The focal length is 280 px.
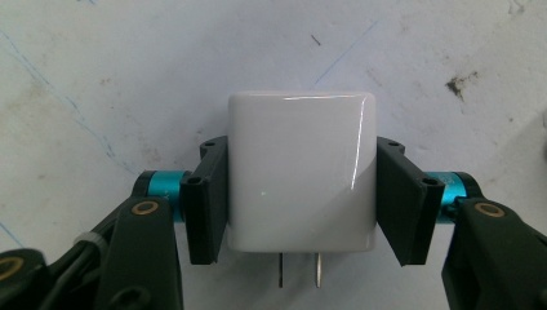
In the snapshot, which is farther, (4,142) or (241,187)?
(4,142)

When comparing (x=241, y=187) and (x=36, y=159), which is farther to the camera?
(x=36, y=159)

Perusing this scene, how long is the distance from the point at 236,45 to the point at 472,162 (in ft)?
0.343

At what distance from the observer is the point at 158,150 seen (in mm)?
112

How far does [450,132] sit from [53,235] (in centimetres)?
16.5

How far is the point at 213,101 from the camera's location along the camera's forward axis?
11.2 centimetres

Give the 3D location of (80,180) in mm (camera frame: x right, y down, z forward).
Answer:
(-78, 10, 113)

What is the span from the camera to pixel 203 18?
0.113 m

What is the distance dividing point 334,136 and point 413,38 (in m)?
0.069

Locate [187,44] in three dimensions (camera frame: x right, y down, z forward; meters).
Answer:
(-0.035, -0.045, 0.113)

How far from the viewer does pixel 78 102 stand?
0.372ft

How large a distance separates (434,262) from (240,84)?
0.104 meters

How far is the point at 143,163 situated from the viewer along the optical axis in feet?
0.368

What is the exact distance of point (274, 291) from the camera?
4.34 inches

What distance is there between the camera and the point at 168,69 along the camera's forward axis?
113 mm

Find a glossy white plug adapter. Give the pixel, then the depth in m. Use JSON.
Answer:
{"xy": [299, 172], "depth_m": 0.074}

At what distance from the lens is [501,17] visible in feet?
0.363

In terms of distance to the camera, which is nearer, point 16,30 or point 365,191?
point 365,191
